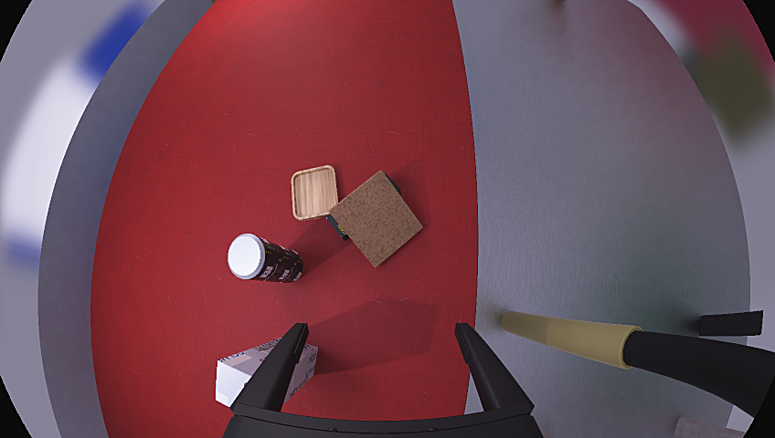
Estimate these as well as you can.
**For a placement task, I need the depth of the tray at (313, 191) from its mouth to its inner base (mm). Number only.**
8

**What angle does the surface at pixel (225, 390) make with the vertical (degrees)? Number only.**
90

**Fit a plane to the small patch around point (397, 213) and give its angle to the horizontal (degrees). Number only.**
28

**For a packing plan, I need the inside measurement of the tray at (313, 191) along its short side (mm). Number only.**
69

